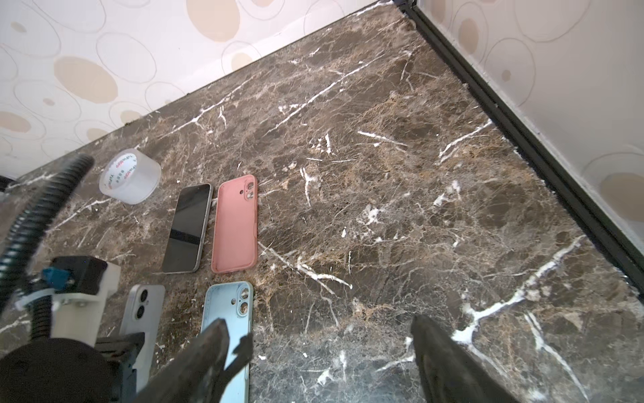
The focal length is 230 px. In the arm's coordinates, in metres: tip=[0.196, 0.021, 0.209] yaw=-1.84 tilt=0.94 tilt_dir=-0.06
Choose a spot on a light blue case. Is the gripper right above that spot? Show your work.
Light blue case: at (222, 294)
Where the gripper would land: (367, 319)
Error right in the picture ≈ -0.208 m
Error up in the picture ≈ 0.031 m
Picture right, in the arm's axes = (cos(yaw), sin(yaw)) = (cos(-1.84), sin(-1.84)) = (-0.266, -0.964)
Picture up, in the arm's axes = (-sin(yaw), cos(yaw)) = (0.964, -0.266)
Move = error right * picture right + error up * picture up = -0.208 * (-0.266, -0.964) + 0.031 * (0.964, -0.266) = (0.085, 0.192) m
New position = tip + move = (0.196, 0.021) + (0.085, 0.192) = (0.281, 0.213) m
Distance to move = sqrt(0.085^2 + 0.192^2) = 0.210 m
Lined up (within 0.02 m)? 0.210 >= 0.02, so no
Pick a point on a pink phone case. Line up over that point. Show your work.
Pink phone case: at (235, 217)
Where the gripper would land: (367, 319)
Error right in the picture ≈ -0.203 m
Error up in the picture ≈ 0.143 m
Picture right, in the arm's axes = (cos(yaw), sin(yaw)) = (cos(-1.84), sin(-1.84)) = (-0.266, -0.964)
Picture up, in the arm's axes = (-sin(yaw), cos(yaw)) = (0.964, -0.266)
Move = error right * picture right + error up * picture up = -0.203 * (-0.266, -0.964) + 0.143 * (0.964, -0.266) = (0.192, 0.158) m
New position = tip + move = (0.196, 0.021) + (0.192, 0.158) = (0.388, 0.179) m
Distance to move = sqrt(0.192^2 + 0.158^2) = 0.249 m
Lined up before moving (within 0.02 m)? 0.249 >= 0.02, so no
